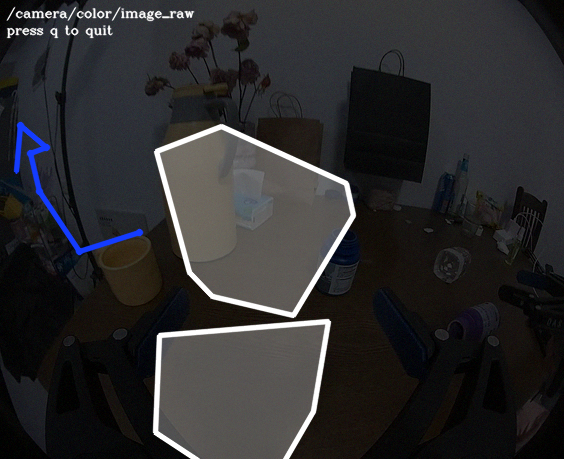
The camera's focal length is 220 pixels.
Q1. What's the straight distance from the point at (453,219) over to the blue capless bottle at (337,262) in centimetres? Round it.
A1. The direct distance between the point at (453,219) and the blue capless bottle at (337,262) works out to 70 cm.

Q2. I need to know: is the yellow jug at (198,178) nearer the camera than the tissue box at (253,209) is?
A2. yep

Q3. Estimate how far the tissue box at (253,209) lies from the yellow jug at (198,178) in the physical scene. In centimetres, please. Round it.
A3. The distance separating the yellow jug at (198,178) and the tissue box at (253,209) is roughly 18 cm.

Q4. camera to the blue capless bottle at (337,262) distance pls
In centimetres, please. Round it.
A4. Relative to the camera, the blue capless bottle at (337,262) sits at a depth of 30 cm.

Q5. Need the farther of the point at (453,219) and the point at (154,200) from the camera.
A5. Comparing the point at (453,219) with the point at (154,200), the object at greater depth is the point at (154,200).

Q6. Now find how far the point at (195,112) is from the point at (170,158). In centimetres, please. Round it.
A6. The straight-line distance between the point at (170,158) and the point at (195,112) is 8 cm.

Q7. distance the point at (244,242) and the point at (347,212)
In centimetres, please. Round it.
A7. The distance of the point at (244,242) from the point at (347,212) is about 34 cm.

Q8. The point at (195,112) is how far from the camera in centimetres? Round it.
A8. From the viewpoint of this photo, the point at (195,112) is 29 cm away.

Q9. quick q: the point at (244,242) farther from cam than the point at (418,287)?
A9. yep

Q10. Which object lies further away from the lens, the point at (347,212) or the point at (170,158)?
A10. Of the point at (347,212) and the point at (170,158), the more distant from the viewpoint is the point at (347,212).

